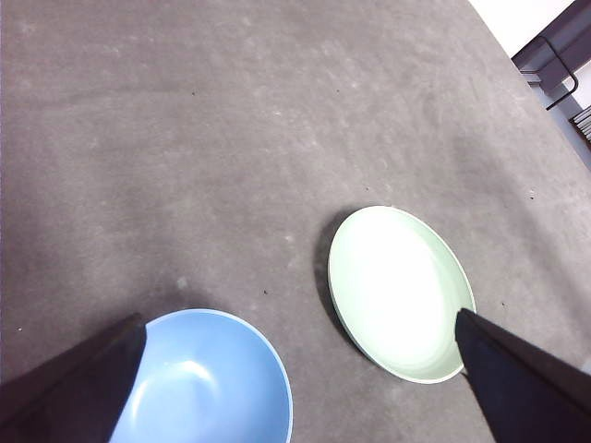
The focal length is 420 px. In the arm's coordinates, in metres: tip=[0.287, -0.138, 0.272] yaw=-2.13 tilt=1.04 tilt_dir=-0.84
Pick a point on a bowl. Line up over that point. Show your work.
Bowl: pixel (208, 378)
Spot straight below the gripper: (160, 442)
Offset right in the picture: about 0.028 m
Offset up in the picture: about 0.047 m
Picture right, in the arm's axes = (cos(yaw), sin(yaw)) = (cos(-2.13), sin(-2.13)) = (-0.531, -0.848)
Picture up, in the arm's axes = (-sin(yaw), cos(yaw)) = (0.848, -0.531)
Move = offset right * picture right + offset up * picture up = 0.028 * (-0.531, -0.848) + 0.047 * (0.848, -0.531) = (0.025, -0.049) m
Target = tip + move = (0.287, -0.138) + (0.025, -0.049) = (0.312, -0.187) m
Length of the move = sqrt(0.025^2 + (-0.049)^2) = 0.055 m
Lined up already (within 0.02 m)? 0.055 >= 0.02, so no
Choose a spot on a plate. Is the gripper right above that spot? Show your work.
Plate: pixel (399, 291)
Spot straight below the gripper: (160, 442)
Offset right in the picture: about 0.237 m
Offset up in the picture: about 0.167 m
Picture right, in the arm's axes = (cos(yaw), sin(yaw)) = (cos(-2.13), sin(-2.13)) = (-0.531, -0.848)
Picture up, in the arm's axes = (-sin(yaw), cos(yaw)) = (0.848, -0.531)
Move = offset right * picture right + offset up * picture up = 0.237 * (-0.531, -0.848) + 0.167 * (0.848, -0.531) = (0.016, -0.290) m
Target = tip + move = (0.287, -0.138) + (0.016, -0.290) = (0.303, -0.428) m
Length of the move = sqrt(0.016^2 + (-0.290)^2) = 0.290 m
Lined up (within 0.02 m)? 0.290 >= 0.02, so no
